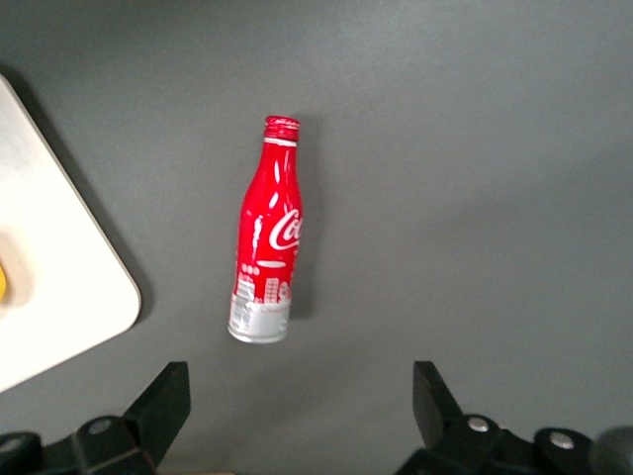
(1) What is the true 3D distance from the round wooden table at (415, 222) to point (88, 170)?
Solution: round wooden table not visible
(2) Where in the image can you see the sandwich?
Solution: sandwich not visible
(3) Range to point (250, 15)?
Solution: 0.315m
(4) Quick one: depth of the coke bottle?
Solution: 0.301m
